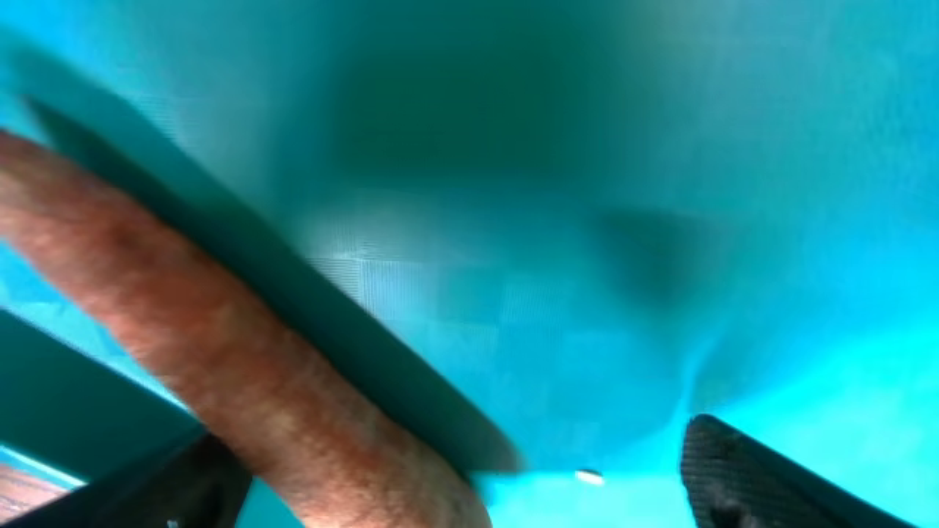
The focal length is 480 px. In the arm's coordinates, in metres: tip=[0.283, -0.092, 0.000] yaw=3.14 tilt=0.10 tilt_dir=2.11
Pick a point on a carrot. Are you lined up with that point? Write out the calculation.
Carrot: at (357, 475)
Spot straight below the gripper: (465, 411)
Offset right in the image ≈ -0.019 m
Offset up in the image ≈ 0.006 m (measured parallel to the ground, though from here the point appears below the landing spot)
Image right, in the arm's axes = (cos(yaw), sin(yaw)) = (cos(3.14), sin(3.14)) = (-1.000, 0.002)
Image up, in the arm's axes = (-sin(yaw), cos(yaw)) = (-0.002, -1.000)
Move = offset right × image right + offset up × image up = -0.019 × (-1.000, 0.002) + 0.006 × (-0.002, -1.000) = (0.019, -0.006) m
Goal = tip + move = (0.283, -0.092) + (0.019, -0.006) = (0.302, -0.098) m
Length of the move = √(0.019² + (-0.006)²) = 0.01992 m
Lined up (within 0.02 m)? 0.01992 < 0.02, so yes
